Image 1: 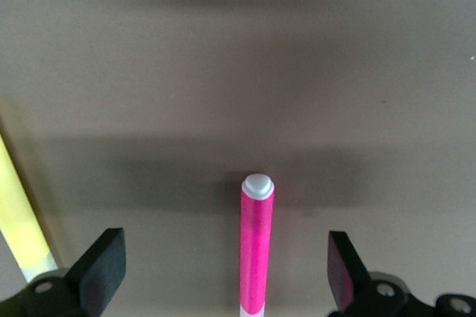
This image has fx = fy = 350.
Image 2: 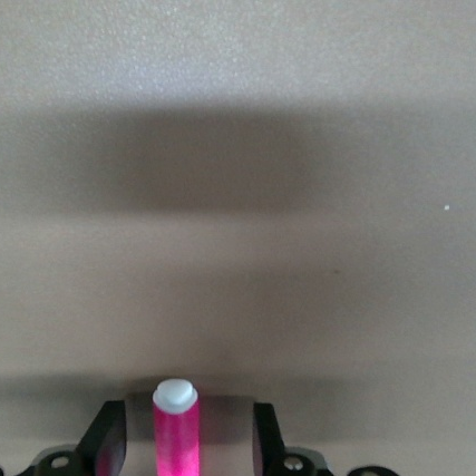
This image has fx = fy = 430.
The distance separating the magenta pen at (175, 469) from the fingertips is two centimetres.
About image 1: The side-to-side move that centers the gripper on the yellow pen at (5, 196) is eleven centimetres left.
